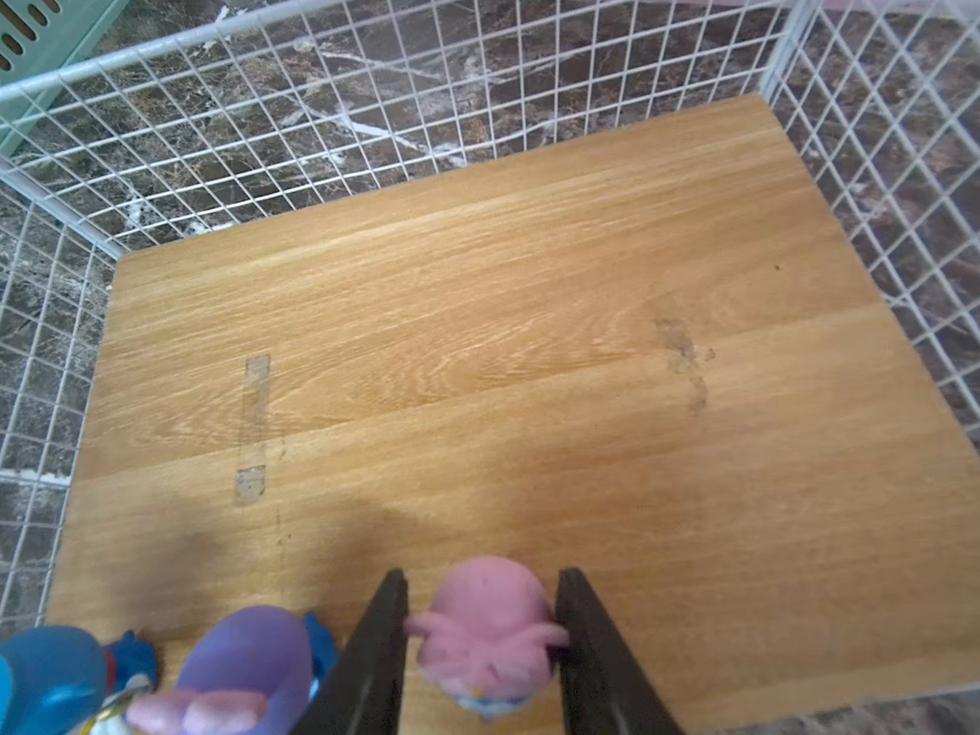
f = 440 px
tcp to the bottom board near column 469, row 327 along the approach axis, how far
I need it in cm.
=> 8.4 cm
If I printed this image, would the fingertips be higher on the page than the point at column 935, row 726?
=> yes
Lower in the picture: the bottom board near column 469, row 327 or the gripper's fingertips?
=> the gripper's fingertips
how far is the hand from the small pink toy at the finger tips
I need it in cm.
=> 0.8 cm
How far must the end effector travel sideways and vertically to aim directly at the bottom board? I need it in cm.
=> 0.5 cm left; 2.2 cm up
